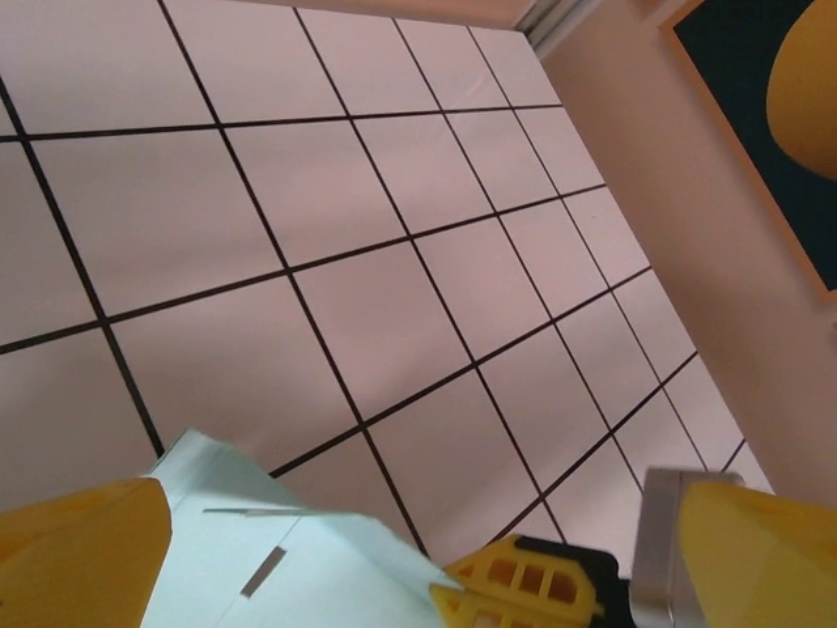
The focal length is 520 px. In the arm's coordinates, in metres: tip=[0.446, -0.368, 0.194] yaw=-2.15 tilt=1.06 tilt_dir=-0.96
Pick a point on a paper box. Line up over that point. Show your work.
Paper box: pixel (301, 571)
Going straight down, the gripper lands at: (219, 546)
Gap right in the image ~ 0.035 m
Gap up in the image ~ -0.008 m
Image right, in the arm's axes = (cos(yaw), sin(yaw)) = (cos(-2.15), sin(-2.15)) = (-0.547, -0.837)
Image up, in the arm's axes = (-sin(yaw), cos(yaw)) = (0.837, -0.547)
Move = gap right * image right + gap up * image up = 0.035 * (-0.547, -0.837) + (-0.008) * (0.837, -0.547) = (-0.026, -0.025) m
Target = tip + move = (0.446, -0.368) + (-0.026, -0.025) = (0.420, -0.393) m
Distance to move = sqrt((-0.026)**2 + (-0.025)**2) = 0.036 m
Lined up before the move (within 0.02 m)? 0.036 >= 0.02, so no
